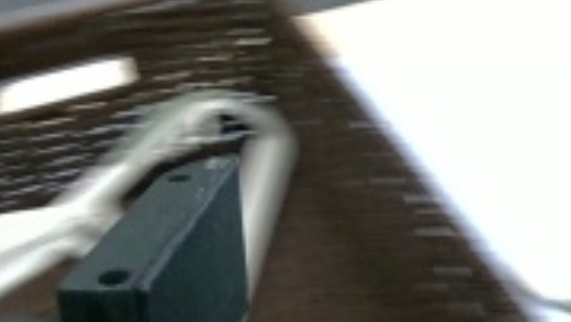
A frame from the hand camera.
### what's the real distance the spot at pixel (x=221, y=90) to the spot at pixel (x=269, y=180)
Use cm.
Approximately 6.2cm

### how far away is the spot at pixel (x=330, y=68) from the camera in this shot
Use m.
Approximately 0.322m

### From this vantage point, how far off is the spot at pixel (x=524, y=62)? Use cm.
Approximately 51.4cm

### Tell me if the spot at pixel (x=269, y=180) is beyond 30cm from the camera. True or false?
True

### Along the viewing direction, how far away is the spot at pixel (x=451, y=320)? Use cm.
Approximately 27.8cm

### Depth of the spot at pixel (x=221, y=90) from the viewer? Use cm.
Approximately 42.9cm

